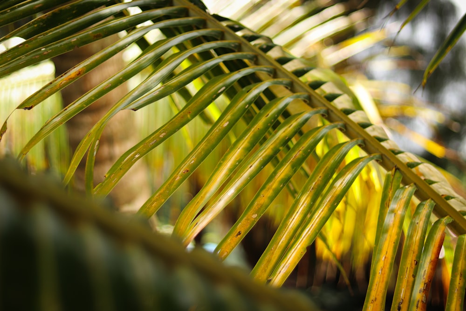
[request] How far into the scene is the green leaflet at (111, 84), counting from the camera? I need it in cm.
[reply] 97.0 centimeters
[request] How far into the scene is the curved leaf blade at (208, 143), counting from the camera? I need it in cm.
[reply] 98.0 centimeters
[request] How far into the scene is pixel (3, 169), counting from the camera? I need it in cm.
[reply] 45.4 centimeters
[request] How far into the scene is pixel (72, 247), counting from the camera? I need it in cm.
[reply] 45.2 centimeters
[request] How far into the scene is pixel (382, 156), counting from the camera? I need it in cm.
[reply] 107.6 centimeters
